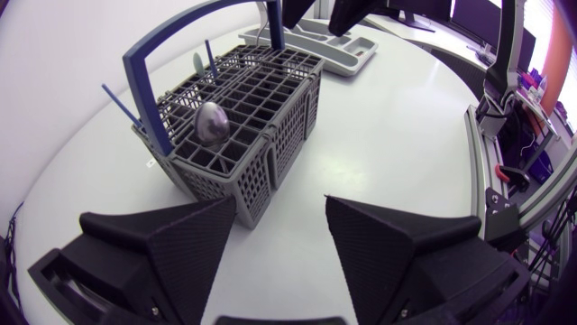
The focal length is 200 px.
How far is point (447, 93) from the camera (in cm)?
43.1
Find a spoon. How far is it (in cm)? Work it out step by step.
Location: (212, 122)
Edges: (205, 102), (216, 144)
Span in pixels = √((216 - 205)² + (144 - 102)²) = 43 px
True span ≈ 3.4 cm
Depth = focal length × true span / span in pixels = 200 × 3.4 / 43 = 15.8 cm
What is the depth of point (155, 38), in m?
0.104
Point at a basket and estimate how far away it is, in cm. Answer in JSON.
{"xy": [243, 117], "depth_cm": 18.1}
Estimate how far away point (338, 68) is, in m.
0.427
